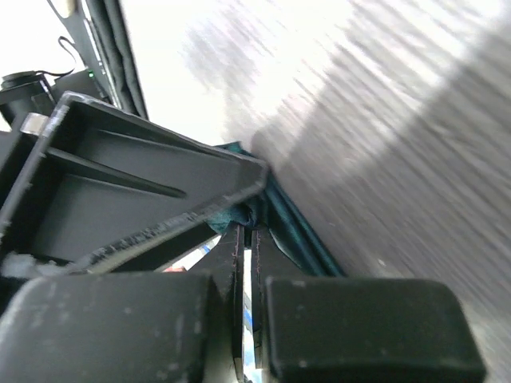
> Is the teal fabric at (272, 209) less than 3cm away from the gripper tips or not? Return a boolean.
True
